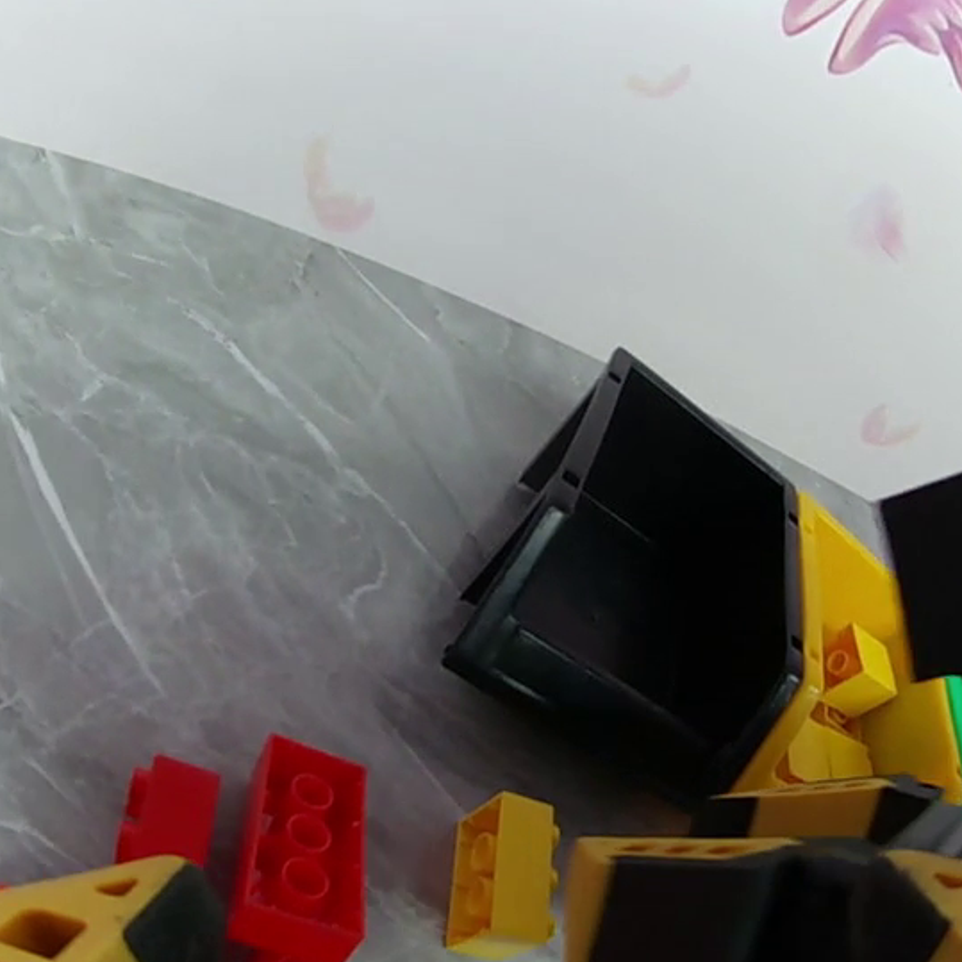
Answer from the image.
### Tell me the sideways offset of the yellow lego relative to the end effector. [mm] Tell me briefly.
Roughly 14 mm to the left for the yellow lego.

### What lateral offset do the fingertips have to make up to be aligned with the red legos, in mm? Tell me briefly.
Estimate: 66 mm to the left.

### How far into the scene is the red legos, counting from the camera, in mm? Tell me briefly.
188 mm from the camera.

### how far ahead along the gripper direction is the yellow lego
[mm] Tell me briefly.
81 mm from the fingertips.

